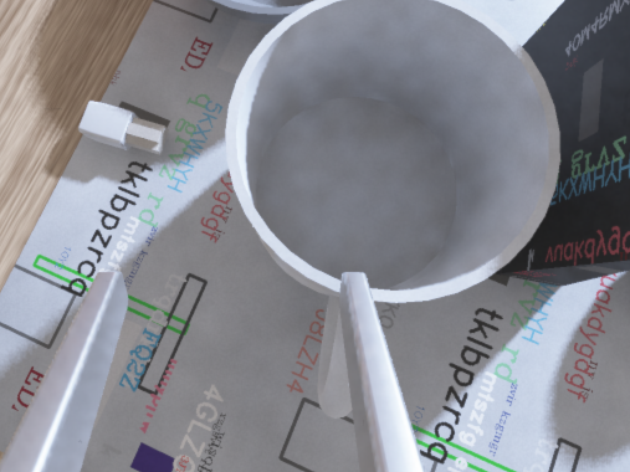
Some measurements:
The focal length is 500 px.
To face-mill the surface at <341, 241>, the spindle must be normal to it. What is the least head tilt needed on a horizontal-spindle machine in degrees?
90
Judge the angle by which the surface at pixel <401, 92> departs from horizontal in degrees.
90
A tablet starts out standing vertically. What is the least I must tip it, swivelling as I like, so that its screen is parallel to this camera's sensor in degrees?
83
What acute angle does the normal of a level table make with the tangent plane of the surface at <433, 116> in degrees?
0
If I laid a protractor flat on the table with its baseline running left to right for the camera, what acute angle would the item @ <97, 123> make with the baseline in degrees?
16
